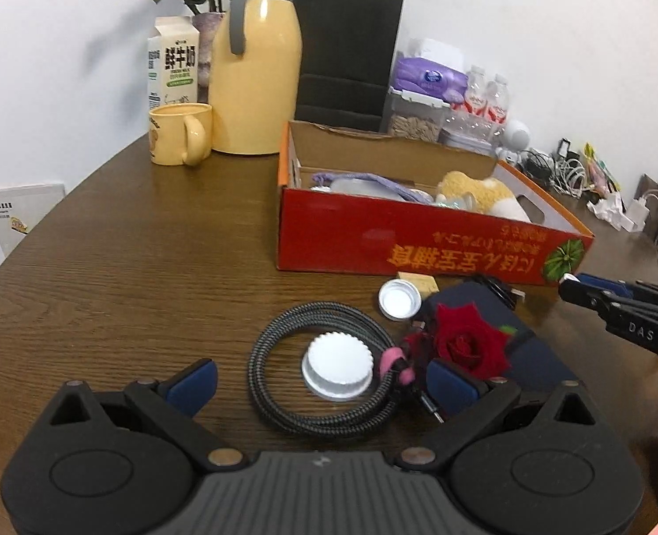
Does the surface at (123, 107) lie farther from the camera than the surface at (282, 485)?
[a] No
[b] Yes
b
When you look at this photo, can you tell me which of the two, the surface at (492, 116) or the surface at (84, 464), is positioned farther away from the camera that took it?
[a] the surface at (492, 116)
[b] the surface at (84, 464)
a
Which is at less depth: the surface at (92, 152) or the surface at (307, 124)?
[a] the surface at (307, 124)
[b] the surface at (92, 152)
a
